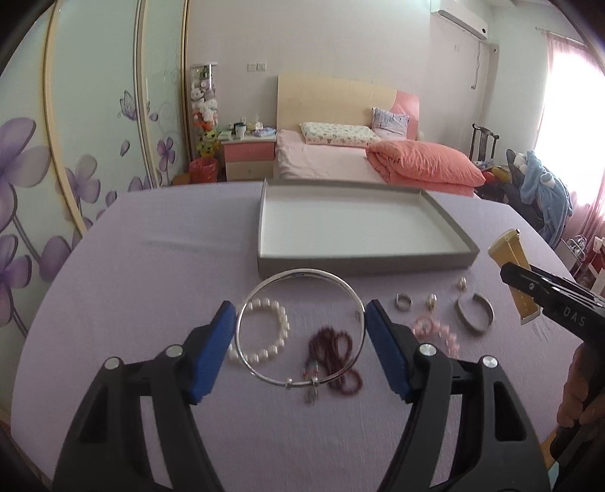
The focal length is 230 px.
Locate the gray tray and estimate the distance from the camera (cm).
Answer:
(363,261), 26.2 cm

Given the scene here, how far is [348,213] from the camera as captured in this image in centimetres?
38.8

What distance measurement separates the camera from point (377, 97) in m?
1.874

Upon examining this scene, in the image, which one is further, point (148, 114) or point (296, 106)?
point (296, 106)

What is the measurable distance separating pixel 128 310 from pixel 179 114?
2099 mm

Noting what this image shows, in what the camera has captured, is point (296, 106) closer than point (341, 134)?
No

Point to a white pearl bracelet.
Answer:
(270,331)

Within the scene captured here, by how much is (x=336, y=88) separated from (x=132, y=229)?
2.164 meters

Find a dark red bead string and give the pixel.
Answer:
[337,352]

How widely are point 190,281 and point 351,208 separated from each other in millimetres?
288

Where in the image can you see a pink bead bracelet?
(436, 330)

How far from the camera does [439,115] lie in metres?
2.070

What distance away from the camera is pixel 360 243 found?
0.329m

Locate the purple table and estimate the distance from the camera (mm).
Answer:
[151, 246], 296 mm

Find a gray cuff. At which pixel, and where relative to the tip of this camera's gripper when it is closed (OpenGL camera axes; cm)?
(475, 314), offset (22.9, -5.4, -10.3)

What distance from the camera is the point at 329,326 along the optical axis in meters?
0.225

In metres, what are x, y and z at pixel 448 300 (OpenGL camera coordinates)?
(0.191, -0.069, -0.254)

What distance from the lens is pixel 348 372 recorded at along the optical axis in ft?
0.608

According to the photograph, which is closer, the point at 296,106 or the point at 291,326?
the point at 291,326

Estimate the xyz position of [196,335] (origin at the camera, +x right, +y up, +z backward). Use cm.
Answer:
(-4.2, -3.5, -8.0)

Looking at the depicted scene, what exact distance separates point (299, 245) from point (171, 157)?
1.821 m

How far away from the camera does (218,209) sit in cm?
38.0

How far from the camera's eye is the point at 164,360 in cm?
6.2
